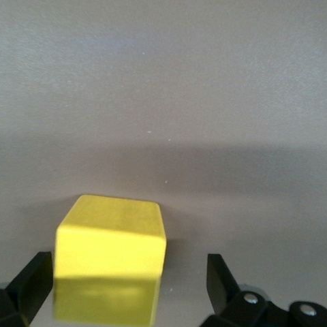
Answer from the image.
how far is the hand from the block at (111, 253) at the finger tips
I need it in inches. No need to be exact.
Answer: 2 inches.
